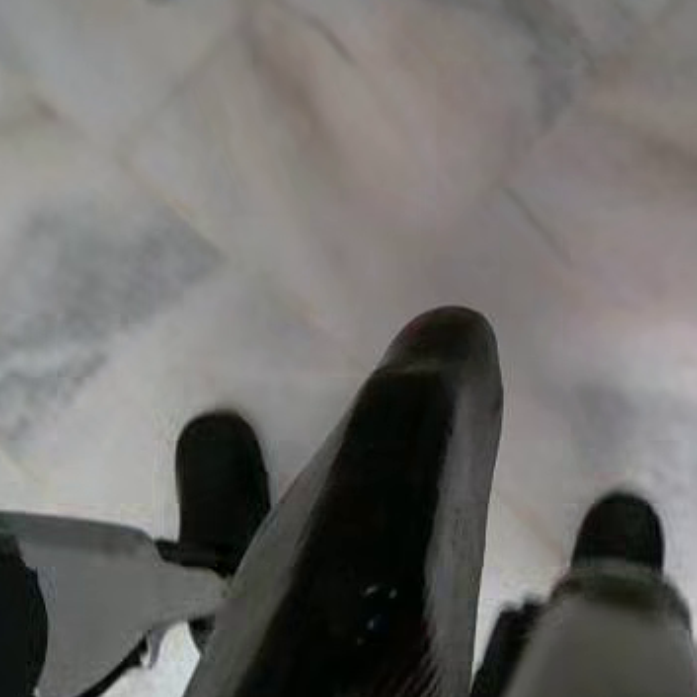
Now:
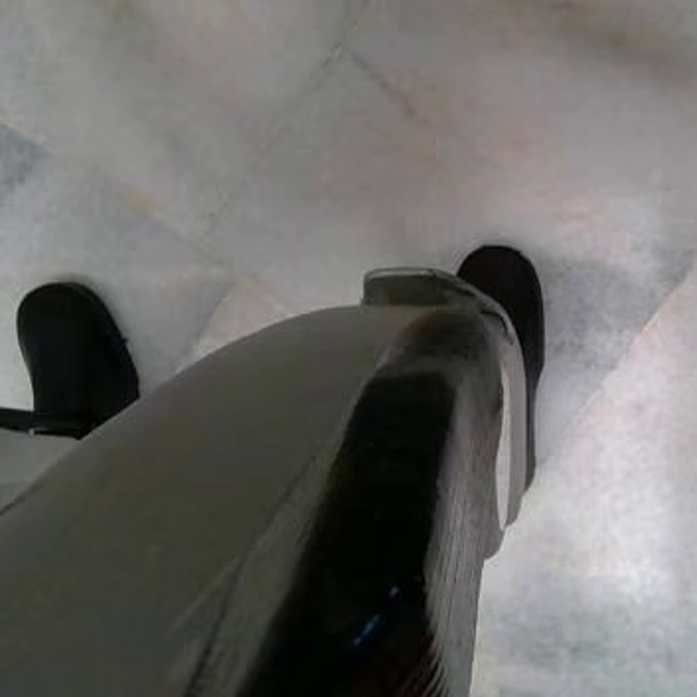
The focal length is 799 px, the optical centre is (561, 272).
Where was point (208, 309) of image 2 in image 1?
hidden
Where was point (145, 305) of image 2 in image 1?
[291, 405]
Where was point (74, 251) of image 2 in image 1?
[234, 351]
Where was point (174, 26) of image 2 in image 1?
[354, 155]
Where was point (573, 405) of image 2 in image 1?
[685, 549]
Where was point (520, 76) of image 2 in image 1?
[662, 227]
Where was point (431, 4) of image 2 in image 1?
[586, 155]
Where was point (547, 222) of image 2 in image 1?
[676, 366]
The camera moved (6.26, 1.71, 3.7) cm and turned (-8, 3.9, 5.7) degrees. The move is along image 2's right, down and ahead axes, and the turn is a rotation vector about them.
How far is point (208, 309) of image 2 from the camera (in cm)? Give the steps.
In image 1: hidden, so can't triangulate
Estimated depth ~ 62.2 cm
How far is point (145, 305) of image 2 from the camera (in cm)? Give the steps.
In image 1: (291, 405)
Lens distortion: small
With the camera's turn undone = (291, 405) rotated by (8, -3.9, -5.7) degrees = (243, 323)
Disparity in x = 243 - 145 = 98 px
Pixels from centre = 243 - 561 = -318 px
Depth = (focal length * move right - pixels from centre * move ahead) / disparity = (799 * 6.26 - (-318) * 3.7) / 98 = (5001.74 - (-1176.6)) / 98 = 6178.34 / 98 = 63.0 cm
